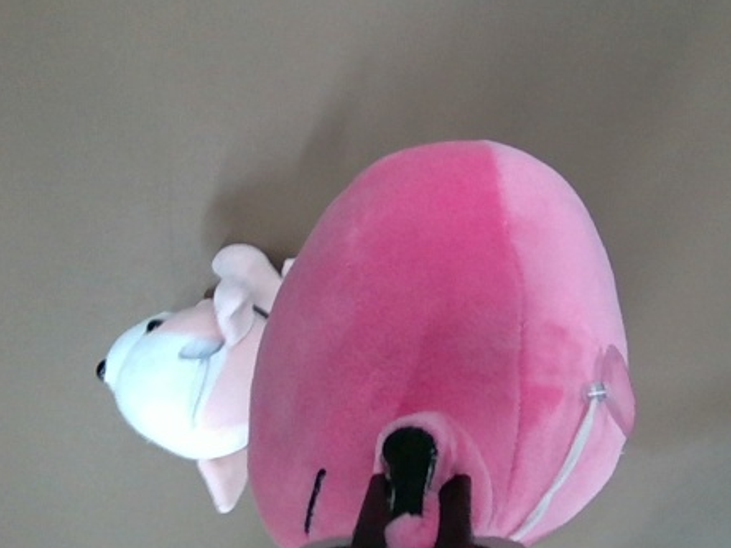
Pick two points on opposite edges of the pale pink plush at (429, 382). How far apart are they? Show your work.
True size ~ 15.7 cm
Edges: (275, 539), (590, 221)
Apparent size = sqrt((590 - 275)**2 + (539 - 221)**2) = 448 px
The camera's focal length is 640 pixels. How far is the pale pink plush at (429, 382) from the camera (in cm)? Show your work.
Distance = focal length * true size / apparent size = 640 * 15.7 / 448 = 22.4 cm
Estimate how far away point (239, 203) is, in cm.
50.4
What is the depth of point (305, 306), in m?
0.22
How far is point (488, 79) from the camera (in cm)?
47.9
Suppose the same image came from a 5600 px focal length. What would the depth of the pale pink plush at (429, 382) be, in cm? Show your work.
Distance = focal length * true size / apparent size = 5600 * 15.7 / 448 = 196.2 cm
